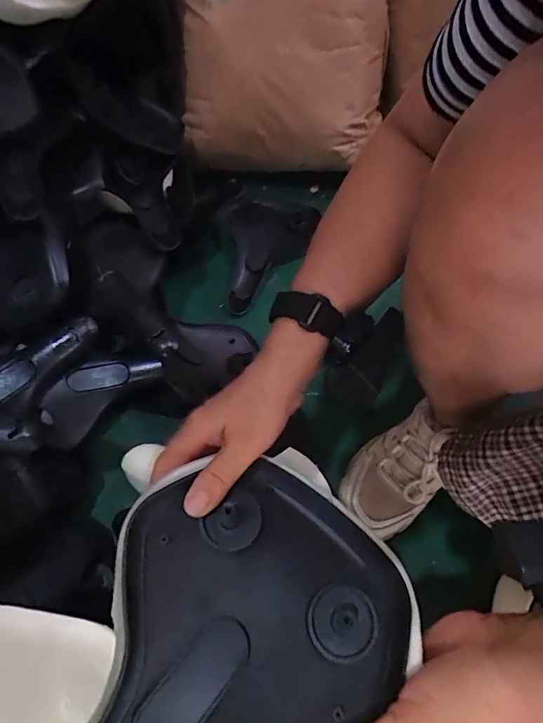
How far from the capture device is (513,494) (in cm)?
37.7

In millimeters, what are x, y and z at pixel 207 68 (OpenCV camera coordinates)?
(-93, -423, 638)

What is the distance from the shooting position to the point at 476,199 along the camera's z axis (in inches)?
6.87

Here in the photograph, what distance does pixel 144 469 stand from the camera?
54.7 centimetres

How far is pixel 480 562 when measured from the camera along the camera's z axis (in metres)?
0.513

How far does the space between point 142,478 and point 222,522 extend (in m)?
0.289

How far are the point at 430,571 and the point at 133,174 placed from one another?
26.05 inches

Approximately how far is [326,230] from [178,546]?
248mm

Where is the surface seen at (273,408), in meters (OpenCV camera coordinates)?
(0.002, 0.032, 0.302)

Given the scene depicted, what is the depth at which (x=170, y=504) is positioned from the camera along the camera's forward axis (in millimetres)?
283

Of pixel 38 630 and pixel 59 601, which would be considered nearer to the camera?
pixel 38 630

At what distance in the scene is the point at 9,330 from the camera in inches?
21.95

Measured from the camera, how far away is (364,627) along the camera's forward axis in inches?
10.15

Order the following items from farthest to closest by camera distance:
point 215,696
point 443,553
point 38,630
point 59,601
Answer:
point 443,553 → point 59,601 → point 38,630 → point 215,696

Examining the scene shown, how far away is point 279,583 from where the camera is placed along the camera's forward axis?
0.282 metres

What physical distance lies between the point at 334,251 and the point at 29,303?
42.0cm

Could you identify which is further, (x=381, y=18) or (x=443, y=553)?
(x=381, y=18)

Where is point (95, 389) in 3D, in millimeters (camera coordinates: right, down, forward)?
(-233, 38, 586)

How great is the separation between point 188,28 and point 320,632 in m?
0.730

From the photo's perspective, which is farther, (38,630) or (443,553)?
(443,553)

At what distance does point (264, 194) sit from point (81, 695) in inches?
29.15

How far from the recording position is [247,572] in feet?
0.934

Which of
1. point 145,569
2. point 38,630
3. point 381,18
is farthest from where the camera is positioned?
point 381,18
